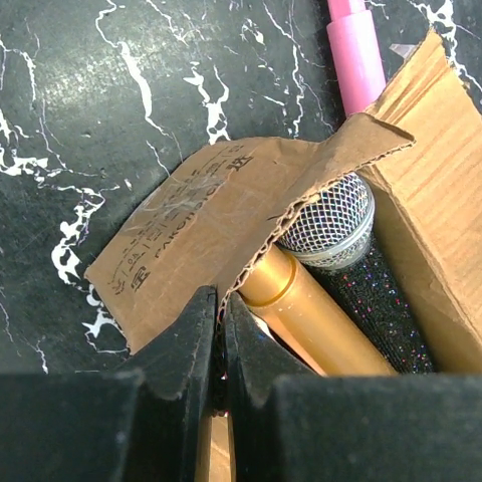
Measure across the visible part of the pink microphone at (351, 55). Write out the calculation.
Physical size ≈ 3.2 cm
Edges: (334, 59), (378, 49)
Size in pixels = sqrt((378 - 334)^2 + (59 - 49)^2) = 45 px
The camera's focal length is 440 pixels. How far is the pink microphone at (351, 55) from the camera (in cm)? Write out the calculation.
Depth = focal length * physical size / size in pixels = 440 * 3.2 / 45 = 31.3 cm
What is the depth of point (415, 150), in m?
0.206
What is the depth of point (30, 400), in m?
0.032
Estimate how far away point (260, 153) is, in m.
0.186
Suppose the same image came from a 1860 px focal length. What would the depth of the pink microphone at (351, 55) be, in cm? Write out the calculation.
Depth = focal length * physical size / size in pixels = 1860 * 3.2 / 45 = 132.3 cm
